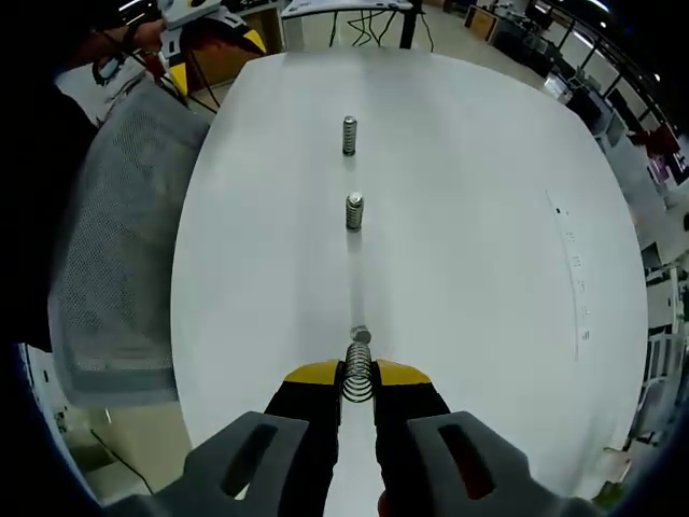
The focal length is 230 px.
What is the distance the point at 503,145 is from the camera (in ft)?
0.948

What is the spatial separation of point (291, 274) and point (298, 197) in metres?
0.089

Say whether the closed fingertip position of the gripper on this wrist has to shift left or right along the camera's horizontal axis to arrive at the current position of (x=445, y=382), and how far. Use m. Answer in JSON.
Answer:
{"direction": "right", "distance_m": 0.091}

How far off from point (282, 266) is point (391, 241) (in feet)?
0.380

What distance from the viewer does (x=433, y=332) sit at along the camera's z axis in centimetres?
21.4

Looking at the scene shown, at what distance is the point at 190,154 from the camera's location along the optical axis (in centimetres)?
27.1

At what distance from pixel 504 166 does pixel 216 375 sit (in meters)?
0.478

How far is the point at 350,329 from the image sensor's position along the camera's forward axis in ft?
0.699

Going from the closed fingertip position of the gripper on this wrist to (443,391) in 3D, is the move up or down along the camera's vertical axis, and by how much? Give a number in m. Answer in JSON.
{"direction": "down", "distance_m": 0.071}

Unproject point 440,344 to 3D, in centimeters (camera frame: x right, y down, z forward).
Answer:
(8.9, 8.2, 21.1)

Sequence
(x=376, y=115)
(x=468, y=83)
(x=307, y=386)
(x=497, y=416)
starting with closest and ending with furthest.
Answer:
(x=307, y=386)
(x=497, y=416)
(x=376, y=115)
(x=468, y=83)

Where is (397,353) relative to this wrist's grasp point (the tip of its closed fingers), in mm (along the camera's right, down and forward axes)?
(39, 26, 83)

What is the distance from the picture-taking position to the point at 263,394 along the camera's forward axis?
0.192 m

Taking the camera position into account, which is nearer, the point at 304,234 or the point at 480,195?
the point at 304,234

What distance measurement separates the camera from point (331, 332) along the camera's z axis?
0.695ft

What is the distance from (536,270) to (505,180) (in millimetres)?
139

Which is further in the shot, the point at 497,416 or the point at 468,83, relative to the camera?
the point at 468,83

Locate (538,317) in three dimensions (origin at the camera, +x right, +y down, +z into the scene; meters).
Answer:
(0.241, 0.070, 0.218)

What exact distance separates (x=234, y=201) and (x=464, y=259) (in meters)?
0.279

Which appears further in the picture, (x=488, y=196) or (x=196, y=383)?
(x=488, y=196)

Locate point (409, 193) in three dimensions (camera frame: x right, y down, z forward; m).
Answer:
(0.066, -0.082, 0.253)

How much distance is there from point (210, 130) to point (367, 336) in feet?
1.295

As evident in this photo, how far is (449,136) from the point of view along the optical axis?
0.930ft

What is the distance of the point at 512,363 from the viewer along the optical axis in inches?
8.03

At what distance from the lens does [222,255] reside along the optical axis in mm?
228

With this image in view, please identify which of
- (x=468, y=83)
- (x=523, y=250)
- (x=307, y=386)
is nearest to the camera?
(x=307, y=386)

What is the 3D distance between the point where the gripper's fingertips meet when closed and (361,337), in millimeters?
83
